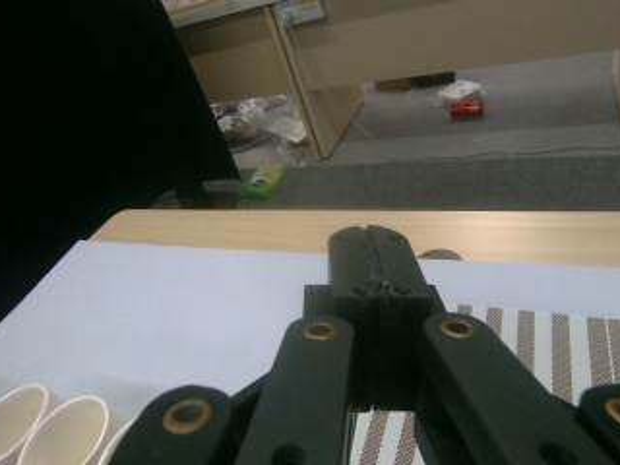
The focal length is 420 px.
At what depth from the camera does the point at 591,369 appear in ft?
0.877

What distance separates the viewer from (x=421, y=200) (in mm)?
1519

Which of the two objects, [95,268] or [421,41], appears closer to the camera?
[95,268]

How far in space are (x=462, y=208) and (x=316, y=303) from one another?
1.436 metres

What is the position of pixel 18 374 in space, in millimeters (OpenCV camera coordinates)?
(-308, 151, 454)

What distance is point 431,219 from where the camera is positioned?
45.1 cm

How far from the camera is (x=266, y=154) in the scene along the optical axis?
217.2cm

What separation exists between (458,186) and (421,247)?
117.8 centimetres

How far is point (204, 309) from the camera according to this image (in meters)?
0.434

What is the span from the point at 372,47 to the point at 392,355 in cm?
160.7

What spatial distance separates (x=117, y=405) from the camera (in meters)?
0.377

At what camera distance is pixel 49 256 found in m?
1.353

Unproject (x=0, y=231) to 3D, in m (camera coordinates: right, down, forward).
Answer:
(-0.868, -0.003, 1.209)

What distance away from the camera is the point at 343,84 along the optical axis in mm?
1669

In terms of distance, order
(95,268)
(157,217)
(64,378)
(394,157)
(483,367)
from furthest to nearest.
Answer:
(394,157) → (157,217) → (95,268) → (64,378) → (483,367)

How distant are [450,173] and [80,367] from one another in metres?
1.429

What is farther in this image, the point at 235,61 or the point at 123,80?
the point at 235,61

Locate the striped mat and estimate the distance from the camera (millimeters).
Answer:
(615,357), 268 millimeters
